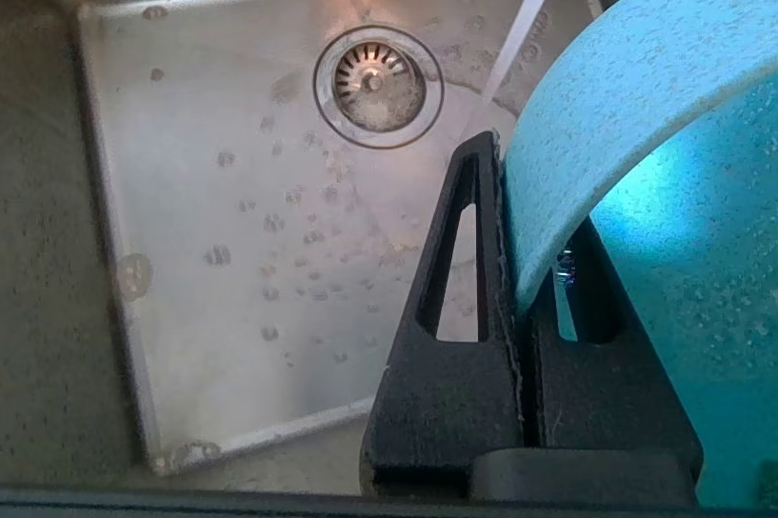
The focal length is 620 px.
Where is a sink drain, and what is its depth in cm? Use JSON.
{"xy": [377, 83], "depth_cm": 54.4}
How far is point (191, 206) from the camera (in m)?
0.49
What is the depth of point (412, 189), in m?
0.53
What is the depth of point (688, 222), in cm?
17.2
